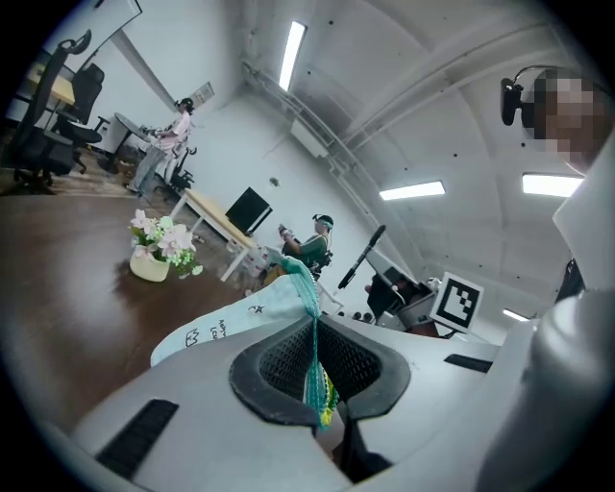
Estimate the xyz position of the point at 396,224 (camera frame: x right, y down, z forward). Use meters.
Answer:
(2.556, -0.639, 4.082)

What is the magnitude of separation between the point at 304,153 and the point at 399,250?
4.020 meters

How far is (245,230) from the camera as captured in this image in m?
1.719

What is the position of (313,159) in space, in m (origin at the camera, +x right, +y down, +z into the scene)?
(0.019, -2.122, 3.309)

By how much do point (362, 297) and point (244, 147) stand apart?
5.339 m

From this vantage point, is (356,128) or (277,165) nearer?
(356,128)

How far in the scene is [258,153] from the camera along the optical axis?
2.921 metres

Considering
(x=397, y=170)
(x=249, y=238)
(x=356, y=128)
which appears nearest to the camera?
(x=249, y=238)

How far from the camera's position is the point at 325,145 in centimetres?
266.1

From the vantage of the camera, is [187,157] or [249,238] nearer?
[249,238]

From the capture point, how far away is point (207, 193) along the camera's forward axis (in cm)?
276.3

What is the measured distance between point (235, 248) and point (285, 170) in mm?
2129

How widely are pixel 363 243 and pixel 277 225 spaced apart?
8.079ft

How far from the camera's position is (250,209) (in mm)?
1693

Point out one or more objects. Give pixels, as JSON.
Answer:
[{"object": "pencil pouch", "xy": [253, 323]}]

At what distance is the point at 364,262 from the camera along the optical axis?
4194 mm

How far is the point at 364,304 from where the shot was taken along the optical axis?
14.782ft

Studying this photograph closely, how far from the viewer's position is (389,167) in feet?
9.222
